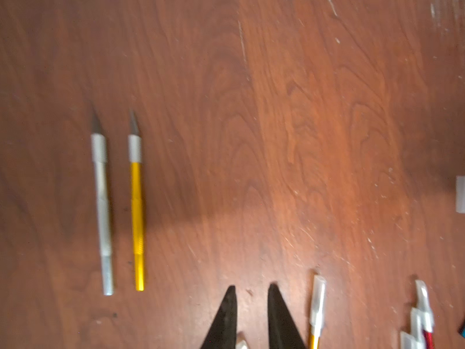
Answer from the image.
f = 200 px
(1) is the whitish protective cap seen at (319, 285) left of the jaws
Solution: No
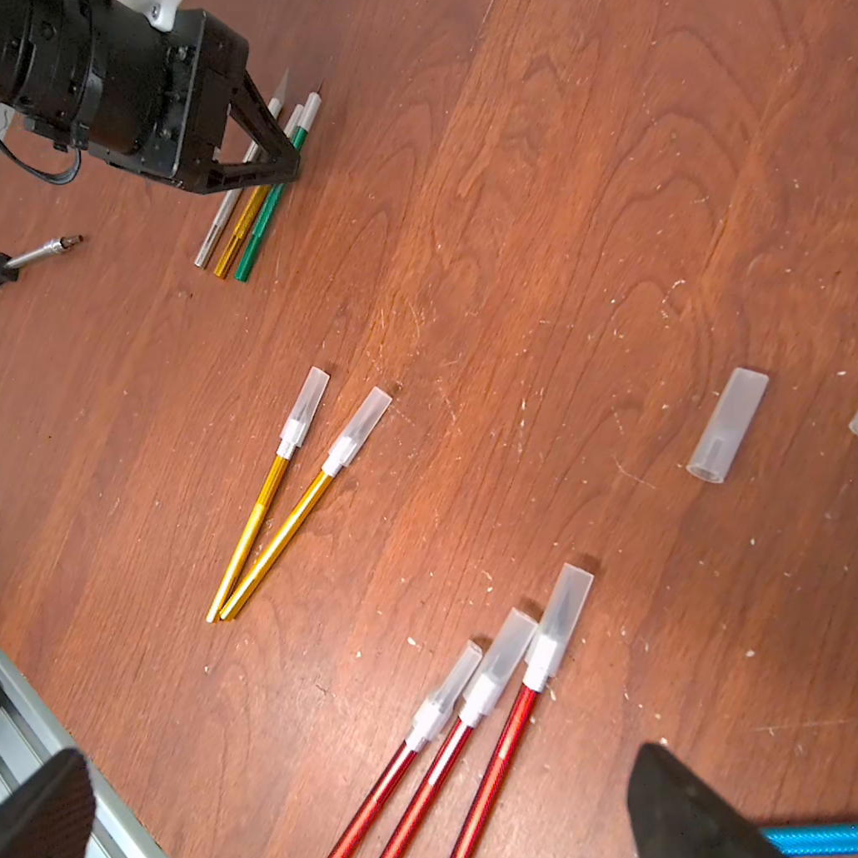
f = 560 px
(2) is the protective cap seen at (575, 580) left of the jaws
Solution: No
